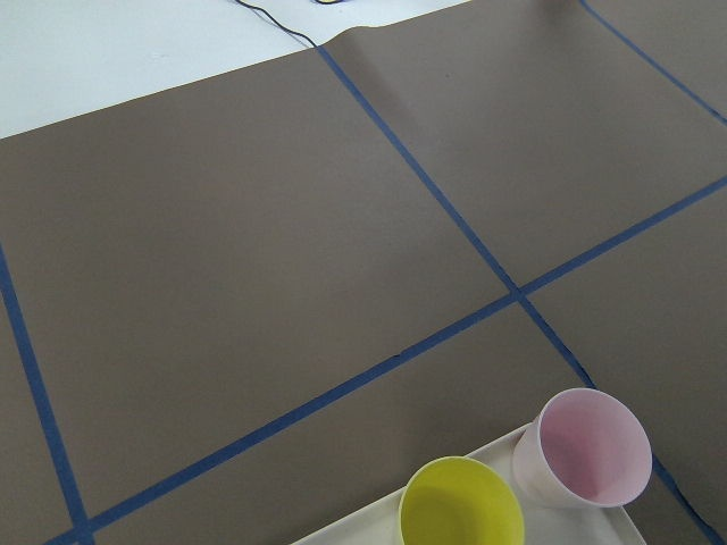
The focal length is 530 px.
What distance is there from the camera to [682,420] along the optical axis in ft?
1.487

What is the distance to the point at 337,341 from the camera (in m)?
0.461

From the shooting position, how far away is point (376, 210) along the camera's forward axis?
53.7cm

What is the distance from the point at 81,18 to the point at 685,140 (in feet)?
2.854

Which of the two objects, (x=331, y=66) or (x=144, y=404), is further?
(x=331, y=66)

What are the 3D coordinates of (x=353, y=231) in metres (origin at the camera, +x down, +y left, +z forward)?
(-0.044, 0.010, 0.523)

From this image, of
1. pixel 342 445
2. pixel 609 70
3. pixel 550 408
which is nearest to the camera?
pixel 550 408

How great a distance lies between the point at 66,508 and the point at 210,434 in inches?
4.28

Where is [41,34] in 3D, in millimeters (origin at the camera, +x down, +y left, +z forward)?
(-358, 479, 779)

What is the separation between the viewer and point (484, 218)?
545 mm

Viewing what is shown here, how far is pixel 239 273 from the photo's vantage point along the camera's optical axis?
486mm

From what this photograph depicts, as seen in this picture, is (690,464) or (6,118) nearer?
(690,464)

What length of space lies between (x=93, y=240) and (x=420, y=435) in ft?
1.130

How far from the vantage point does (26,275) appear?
46.6 cm

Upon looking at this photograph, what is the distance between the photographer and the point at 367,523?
0.386 meters

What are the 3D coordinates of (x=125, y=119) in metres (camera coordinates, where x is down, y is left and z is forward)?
(-0.168, 0.257, 0.569)

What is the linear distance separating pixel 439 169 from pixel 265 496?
1.206 feet

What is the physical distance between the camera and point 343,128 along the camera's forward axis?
0.592m

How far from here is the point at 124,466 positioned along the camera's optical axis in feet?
1.292

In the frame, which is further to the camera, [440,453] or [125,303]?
[125,303]

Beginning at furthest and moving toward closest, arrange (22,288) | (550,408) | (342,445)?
(22,288) > (342,445) > (550,408)

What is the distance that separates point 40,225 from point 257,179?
8.11 inches

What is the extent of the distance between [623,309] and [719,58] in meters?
0.471
